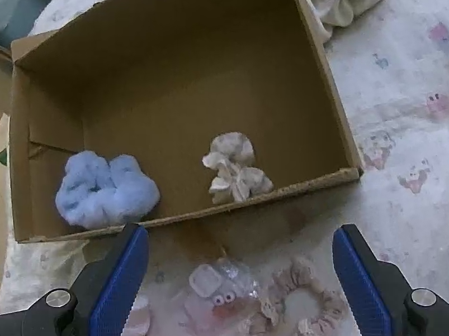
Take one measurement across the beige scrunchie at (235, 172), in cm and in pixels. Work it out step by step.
Real span ≈ 5.6 cm
Edge pixels: (221, 134), (245, 201)
Apparent span = √((245 − 221)² + (201 − 134)²) = 71 px
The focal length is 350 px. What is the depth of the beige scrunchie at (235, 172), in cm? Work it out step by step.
Depth = focal length × real span ÷ apparent span = 350 × 5.6 ÷ 71 = 27.6 cm
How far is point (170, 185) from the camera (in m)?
0.311
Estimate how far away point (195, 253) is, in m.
0.268
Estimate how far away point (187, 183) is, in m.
0.305
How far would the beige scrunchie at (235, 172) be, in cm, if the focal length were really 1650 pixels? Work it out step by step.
Depth = focal length × real span ÷ apparent span = 1650 × 5.6 ÷ 71 = 130.1 cm
